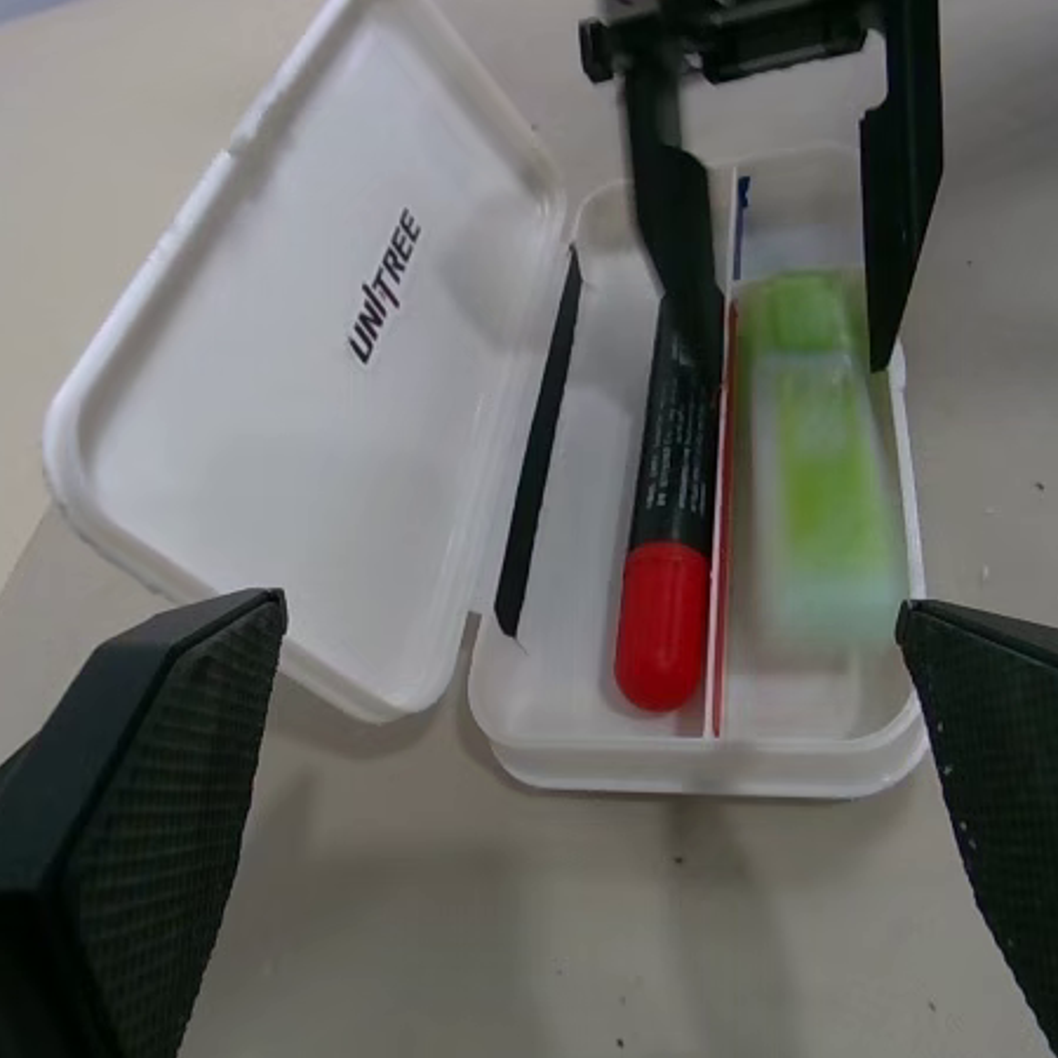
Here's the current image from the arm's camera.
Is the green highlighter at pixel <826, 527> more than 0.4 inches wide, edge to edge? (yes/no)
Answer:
yes
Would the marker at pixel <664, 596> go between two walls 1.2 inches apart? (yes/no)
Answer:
yes
